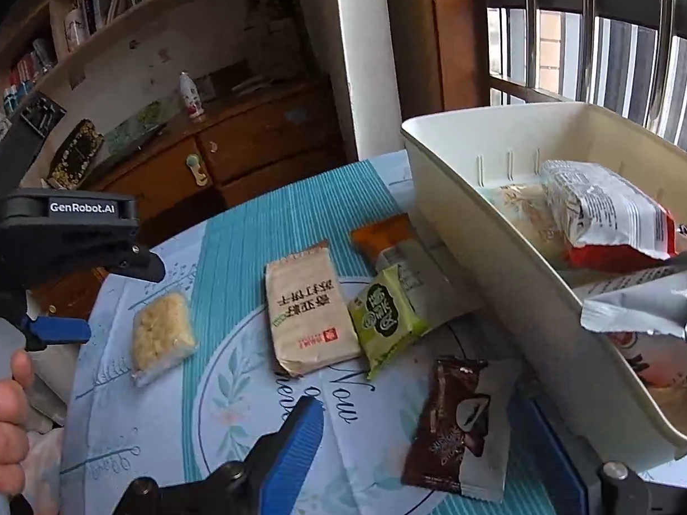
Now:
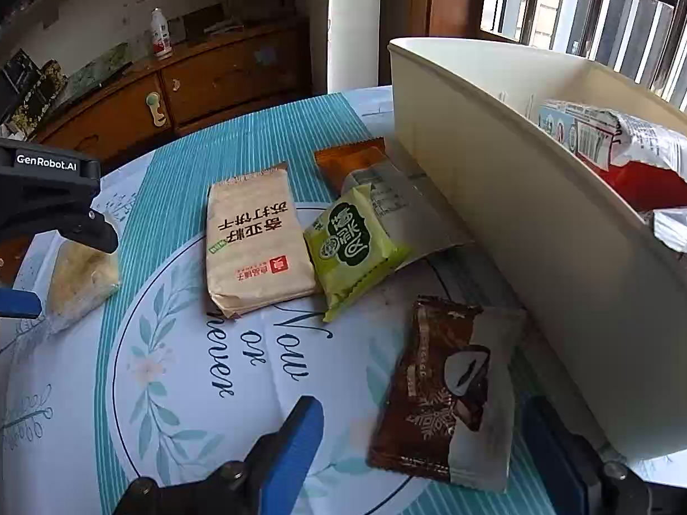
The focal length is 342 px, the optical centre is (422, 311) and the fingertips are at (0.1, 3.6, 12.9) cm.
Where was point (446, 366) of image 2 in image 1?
[457, 409]
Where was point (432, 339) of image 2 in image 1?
[447, 389]
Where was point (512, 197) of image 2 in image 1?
[503, 274]
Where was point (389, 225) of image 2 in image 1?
[413, 299]
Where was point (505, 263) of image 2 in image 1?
[507, 323]
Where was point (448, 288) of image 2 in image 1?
[463, 346]
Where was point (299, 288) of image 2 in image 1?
[347, 353]
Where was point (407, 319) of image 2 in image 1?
[430, 374]
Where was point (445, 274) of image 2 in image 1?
[461, 334]
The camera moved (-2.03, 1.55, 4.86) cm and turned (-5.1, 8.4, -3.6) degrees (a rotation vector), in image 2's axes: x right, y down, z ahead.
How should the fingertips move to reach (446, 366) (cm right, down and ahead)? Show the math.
In image 1: (457, 409)
Lens distortion: small
Without the rotation = (457, 409) rotated by (5.1, -8.4, 3.6) degrees = (401, 377)
Shift in x = 401 − 446 = -45 px
Pixels from centre = 401 − 422 = -21 px
Depth = (focal length × move right − pixels from centre × move ahead) ÷ shift = (342 × (-2.03) − (-21) × 4.86) ÷ (-45) = (-694.26 − (-102.06)) ÷ (-45) = -592.2 ÷ (-45) = 13.2 cm
Right of the camera = (x − centre x) × depth ÷ focal length = (446 − 422) × 13.2 ÷ 342 = 0.9 cm
Down from the camera = (y − centre y) × depth ÷ focal length = (366 − 311) × 13.2 ÷ 342 = 2.1 cm
Offset = (right, down, depth) − fingertips = (0.9, 2.1, 13.2) − (0.1, 3.6, 12.9) = (0.8, -1.5, 0.3) cm
Between the fingers? maybe
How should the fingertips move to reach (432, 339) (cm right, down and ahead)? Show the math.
In image 1: (447, 389)
Lens distortion: small
Without the rotation = (447, 389) rotated by (5.1, -8.4, 3.6) degrees = (393, 357)
Shift in x = 393 − 432 = -39 px
Pixels from centre = 393 − 422 = -29 px
Depth = (focal length × move right − pixels from centre × move ahead) ÷ shift = (342 × (-2.03) − (-29) × 4.86) ÷ (-39) = (-694.26 − (-140.94)) ÷ (-39) = -553.32 ÷ (-39) = 14.2 cm
Right of the camera = (x − centre x) × depth ÷ focal length = (432 − 422) × 14.2 ÷ 342 = 0.4 cm
Down from the camera = (y − centre y) × depth ÷ focal length = (339 − 311) × 14.2 ÷ 342 = 1.2 cm
Offset = (right, down, depth) − fingertips = (0.4, 1.2, 14.2) − (0.1, 3.6, 12.9) = (0.3, -2.4, 1.3) cm
Between the fingers? no
